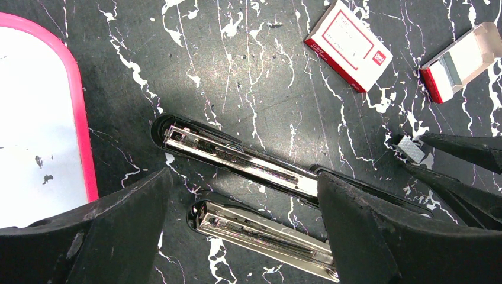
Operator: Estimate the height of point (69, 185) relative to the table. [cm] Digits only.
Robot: 5.6
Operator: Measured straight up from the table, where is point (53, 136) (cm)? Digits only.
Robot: 5.9
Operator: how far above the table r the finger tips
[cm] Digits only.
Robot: 6.2
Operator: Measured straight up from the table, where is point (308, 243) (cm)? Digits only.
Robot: 2.3
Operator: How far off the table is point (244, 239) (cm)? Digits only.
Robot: 2.5
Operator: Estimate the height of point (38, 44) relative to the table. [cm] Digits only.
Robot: 6.0
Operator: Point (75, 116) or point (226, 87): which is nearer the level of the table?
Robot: point (226, 87)
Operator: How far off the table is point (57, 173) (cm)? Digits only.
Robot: 5.8
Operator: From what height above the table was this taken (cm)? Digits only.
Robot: 20.3
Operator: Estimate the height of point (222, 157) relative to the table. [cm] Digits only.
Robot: 1.9
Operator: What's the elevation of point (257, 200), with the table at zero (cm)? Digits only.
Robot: 0.0
